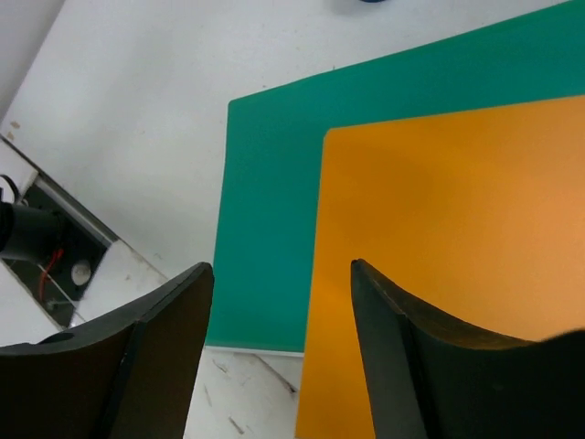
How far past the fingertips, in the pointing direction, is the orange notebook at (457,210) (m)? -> Around 0.082 m forward.
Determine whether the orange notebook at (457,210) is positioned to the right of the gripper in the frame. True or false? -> True.
